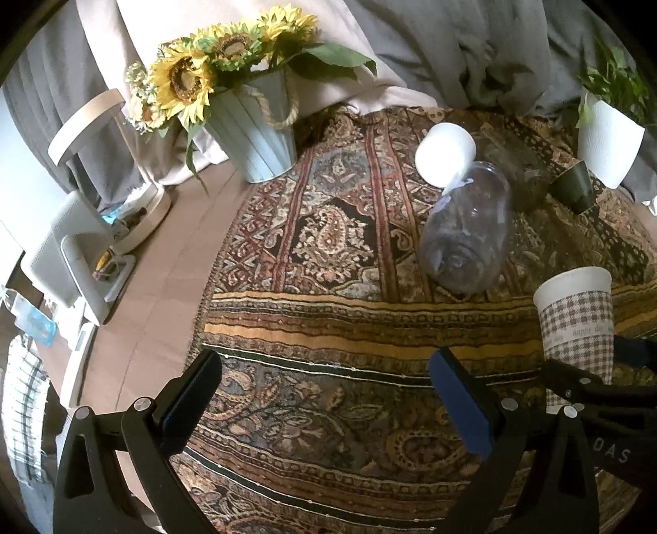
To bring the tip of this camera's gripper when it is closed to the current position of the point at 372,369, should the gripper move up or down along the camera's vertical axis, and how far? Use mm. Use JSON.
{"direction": "down", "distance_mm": 31}

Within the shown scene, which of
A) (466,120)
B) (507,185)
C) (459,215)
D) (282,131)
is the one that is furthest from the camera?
(466,120)

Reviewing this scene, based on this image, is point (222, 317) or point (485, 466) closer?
point (485, 466)

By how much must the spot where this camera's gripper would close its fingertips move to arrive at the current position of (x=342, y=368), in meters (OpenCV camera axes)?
(0.013, 0.031, 0.049)

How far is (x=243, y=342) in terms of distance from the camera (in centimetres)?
21.4

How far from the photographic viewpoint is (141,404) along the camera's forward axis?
0.062 m

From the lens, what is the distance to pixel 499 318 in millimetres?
167

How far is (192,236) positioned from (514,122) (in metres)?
0.628

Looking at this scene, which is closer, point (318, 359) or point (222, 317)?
point (318, 359)

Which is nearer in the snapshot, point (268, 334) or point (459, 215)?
point (459, 215)

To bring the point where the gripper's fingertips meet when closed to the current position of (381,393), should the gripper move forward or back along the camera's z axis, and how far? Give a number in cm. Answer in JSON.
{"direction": "forward", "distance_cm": 3.1}

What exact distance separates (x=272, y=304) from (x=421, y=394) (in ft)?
0.493

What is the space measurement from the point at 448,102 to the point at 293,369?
496 mm

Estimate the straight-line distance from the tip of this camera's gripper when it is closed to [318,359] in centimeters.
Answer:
6.5

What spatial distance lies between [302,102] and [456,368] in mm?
464

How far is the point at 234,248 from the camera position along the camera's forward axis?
29.3 centimetres

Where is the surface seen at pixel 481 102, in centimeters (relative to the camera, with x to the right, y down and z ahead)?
(28.8, -32.6, 31.4)

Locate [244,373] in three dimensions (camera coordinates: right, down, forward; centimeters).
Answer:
(-6.9, 7.9, 19.5)

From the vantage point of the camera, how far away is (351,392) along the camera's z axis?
0.168 m

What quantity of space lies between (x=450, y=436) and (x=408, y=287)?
0.407 feet

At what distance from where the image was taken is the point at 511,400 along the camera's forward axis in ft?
0.202

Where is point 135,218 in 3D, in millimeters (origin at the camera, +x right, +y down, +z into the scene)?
(-375, -119, 385)

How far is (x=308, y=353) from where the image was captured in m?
0.194

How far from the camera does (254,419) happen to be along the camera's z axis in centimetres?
17.0

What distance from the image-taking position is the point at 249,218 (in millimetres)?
323

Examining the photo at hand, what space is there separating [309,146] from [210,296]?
320 mm

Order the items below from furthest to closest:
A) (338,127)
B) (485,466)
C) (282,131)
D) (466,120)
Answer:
(338,127)
(466,120)
(282,131)
(485,466)
